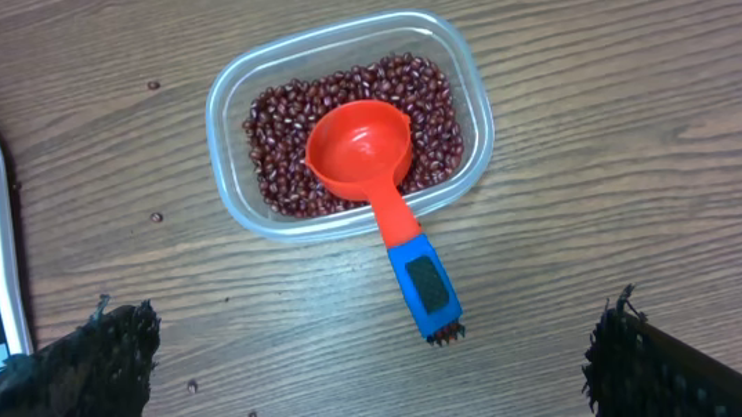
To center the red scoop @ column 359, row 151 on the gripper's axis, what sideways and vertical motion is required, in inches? left: 0.5 inches, then down: 1.6 inches
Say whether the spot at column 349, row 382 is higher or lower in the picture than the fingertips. lower
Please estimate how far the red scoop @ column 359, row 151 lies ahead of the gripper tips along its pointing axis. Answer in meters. 0.198 meters
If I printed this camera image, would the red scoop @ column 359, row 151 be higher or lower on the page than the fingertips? higher
